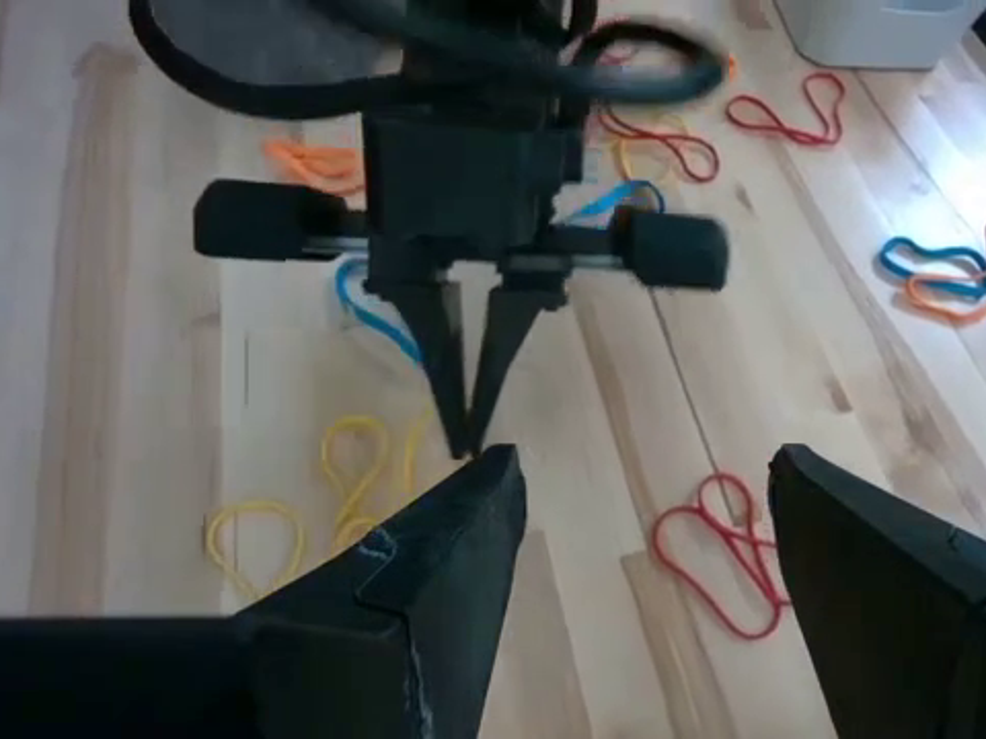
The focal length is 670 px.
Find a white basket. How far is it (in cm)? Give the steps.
Location: (882, 33)
Opposite edges: (789, 34), (964, 34)
Span in the image = 964 - 789 = 175 px
Real span: about 12.6 cm
Distance from the camera = focal length * real span / span in the image = 670 * 12.6 / 175 = 48.2 cm
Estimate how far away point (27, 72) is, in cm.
39.6
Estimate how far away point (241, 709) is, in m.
0.04
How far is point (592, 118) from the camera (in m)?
0.44
